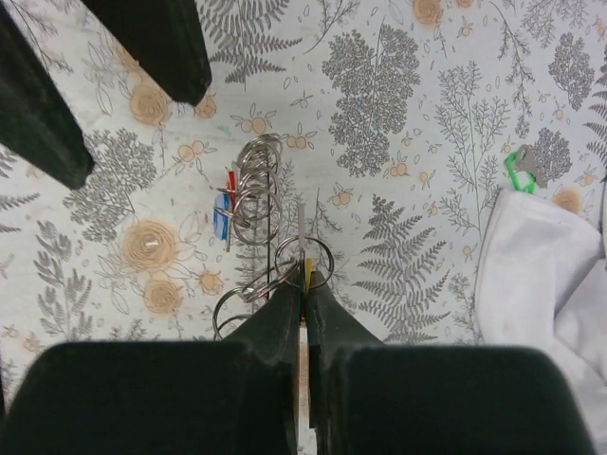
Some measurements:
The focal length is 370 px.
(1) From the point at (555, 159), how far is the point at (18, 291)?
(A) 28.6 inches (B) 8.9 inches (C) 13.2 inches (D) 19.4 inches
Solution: D
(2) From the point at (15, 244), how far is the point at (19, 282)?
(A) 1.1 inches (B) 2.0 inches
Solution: A
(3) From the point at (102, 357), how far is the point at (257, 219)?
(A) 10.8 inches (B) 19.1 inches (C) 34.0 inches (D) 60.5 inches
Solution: A
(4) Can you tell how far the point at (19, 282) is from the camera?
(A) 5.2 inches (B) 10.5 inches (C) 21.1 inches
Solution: B
